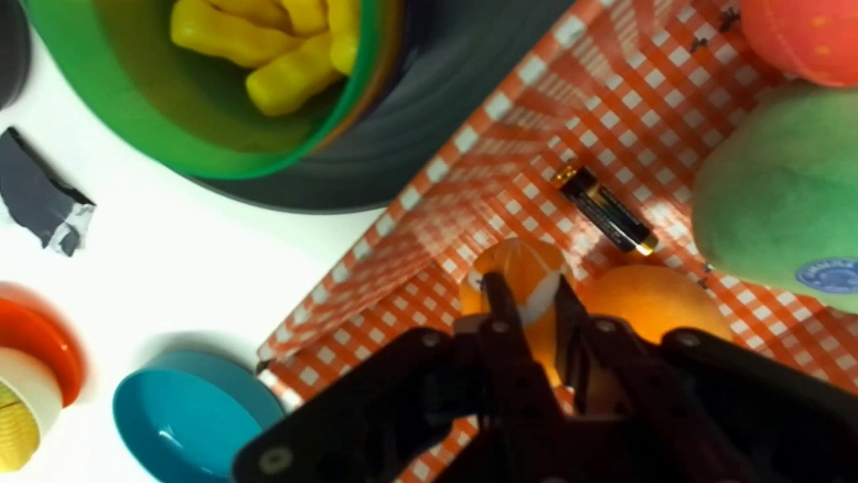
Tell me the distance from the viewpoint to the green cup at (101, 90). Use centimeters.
Somewhere near 11.8 centimeters.
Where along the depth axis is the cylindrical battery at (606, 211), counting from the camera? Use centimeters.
I'd estimate 19.7 centimeters.
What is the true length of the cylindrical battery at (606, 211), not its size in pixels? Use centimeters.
5.0 centimeters, roughly.
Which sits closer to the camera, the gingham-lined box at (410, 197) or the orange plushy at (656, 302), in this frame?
Going with the gingham-lined box.
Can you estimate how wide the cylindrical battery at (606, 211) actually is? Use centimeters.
It's about 1.4 centimeters across.
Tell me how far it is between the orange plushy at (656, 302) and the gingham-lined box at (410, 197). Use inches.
Roughly 4.3 inches in a straight line.
